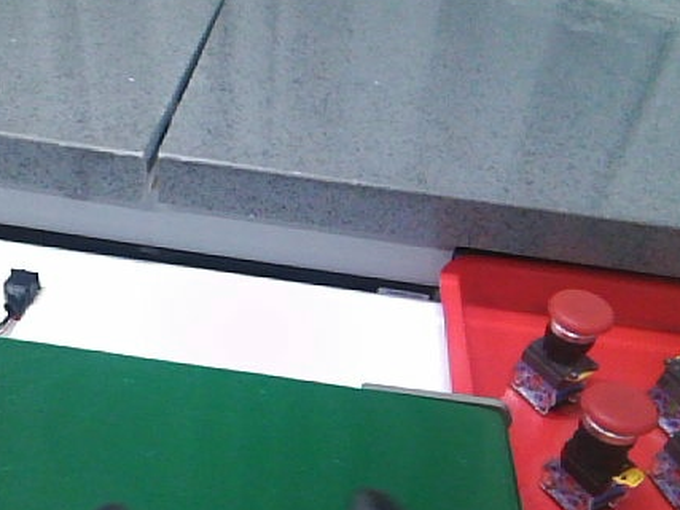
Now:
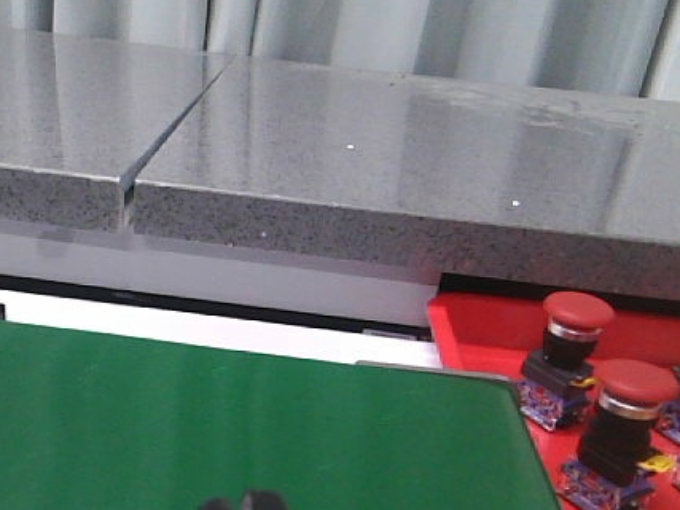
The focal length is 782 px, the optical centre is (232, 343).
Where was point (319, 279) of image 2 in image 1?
[337, 243]
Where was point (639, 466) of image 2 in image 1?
[613, 479]
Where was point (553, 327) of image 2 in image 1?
[554, 327]
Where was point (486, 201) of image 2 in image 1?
[508, 170]
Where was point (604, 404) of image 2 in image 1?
[587, 426]
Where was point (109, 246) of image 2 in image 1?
[133, 206]
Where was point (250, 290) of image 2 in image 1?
[271, 250]
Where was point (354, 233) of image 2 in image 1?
[372, 209]
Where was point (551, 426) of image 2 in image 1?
[545, 410]
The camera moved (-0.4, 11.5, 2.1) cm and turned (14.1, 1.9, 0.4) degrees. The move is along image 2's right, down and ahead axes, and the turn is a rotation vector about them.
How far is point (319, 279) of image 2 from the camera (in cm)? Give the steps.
In image 1: (337, 243)
Lens distortion: small
Corrected for the turn = (337, 243) rotated by (-14.1, -1.9, -0.4) degrees = (310, 436)
Disparity in y = 436 − 279 = 157 px
Pixels from centre = 436 − 343 = 93 px
Depth = (focal length × move down − pixels from centre × move ahead) / disparity = (782 × 11.5 − 93 × 2.1) / 157 = (8993 − 195.3) / 157 = 8797.7 / 157 = 56.0 cm
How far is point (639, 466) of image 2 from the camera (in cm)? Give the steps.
In image 1: (613, 479)
Lens distortion: small
Corrected for the turn = (613, 479) rotated by (-14.1, -1.9, -0.4) degrees = (611, 684)
Disparity in y = 684 − 466 = 218 px
Pixels from centre = 684 − 343 = 341 px
Depth = (focal length × move down − pixels from centre × move ahead) / disparity = (782 × 11.5 − 341 × 2.1) / 218 = (8993 − 716.1) / 218 = 8276.9 / 218 = 38.0 cm
